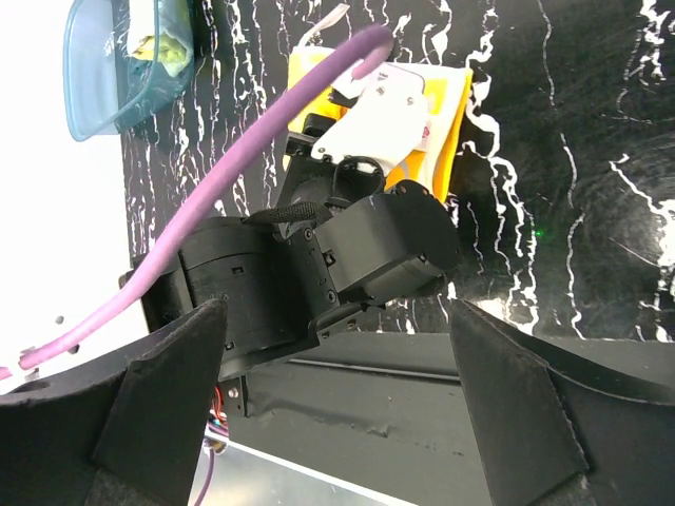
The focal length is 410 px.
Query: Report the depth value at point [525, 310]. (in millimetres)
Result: about 318 mm
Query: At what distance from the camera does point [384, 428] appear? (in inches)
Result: about 16.0 in
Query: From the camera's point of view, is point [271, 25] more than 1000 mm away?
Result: no
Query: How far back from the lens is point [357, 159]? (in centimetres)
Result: about 28.3 cm
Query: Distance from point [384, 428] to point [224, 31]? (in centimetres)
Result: about 54.5 cm
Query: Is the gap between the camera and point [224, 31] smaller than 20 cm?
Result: no
